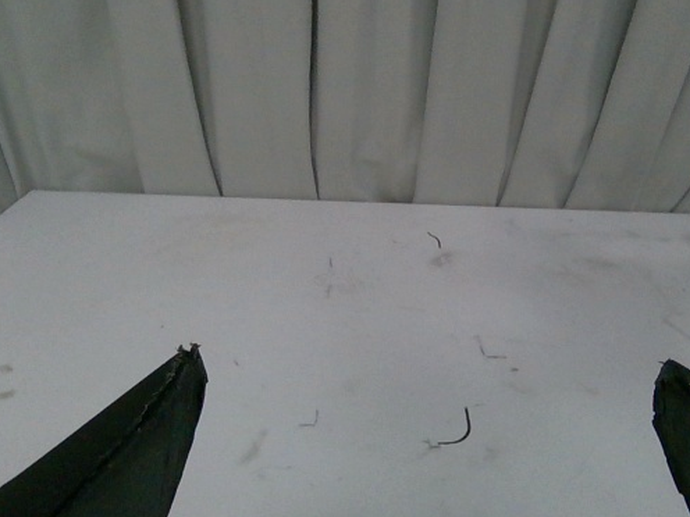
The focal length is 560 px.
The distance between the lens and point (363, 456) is thirty-nine centimetres.
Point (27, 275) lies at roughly fifty-seven centimetres from the camera.
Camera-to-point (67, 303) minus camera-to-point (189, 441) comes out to forty-four centimetres.
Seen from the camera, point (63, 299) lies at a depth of fifty-four centimetres.
